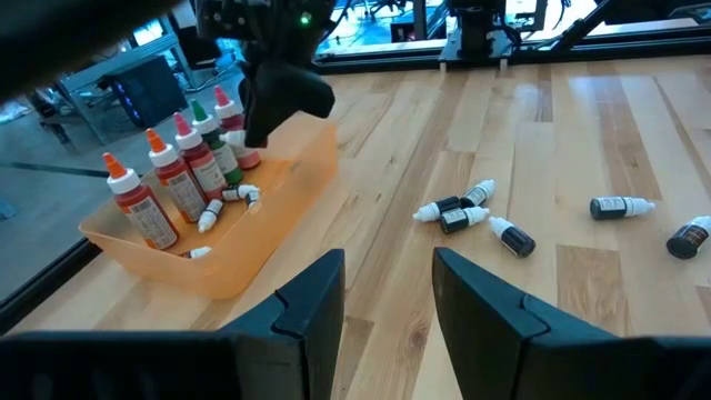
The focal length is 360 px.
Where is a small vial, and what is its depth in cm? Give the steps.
Pixel: (517, 240)
Edges: (489, 218), (531, 253)
Span in pixels = sqrt((531 - 489)^2 + (253 - 218)^2) = 55 px
Physical span ≈ 4.8 cm
Distance from the camera = focal length * physical span / span in pixels = 360 * 4.8 / 55 = 31.4 cm
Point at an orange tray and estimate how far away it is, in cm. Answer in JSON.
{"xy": [294, 172], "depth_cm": 38.6}
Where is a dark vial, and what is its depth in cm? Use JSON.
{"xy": [684, 243], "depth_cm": 27.5}
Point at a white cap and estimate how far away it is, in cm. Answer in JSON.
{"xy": [124, 183], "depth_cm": 36.2}
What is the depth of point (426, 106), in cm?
57.8
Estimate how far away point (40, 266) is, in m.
1.851
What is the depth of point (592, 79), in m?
0.545
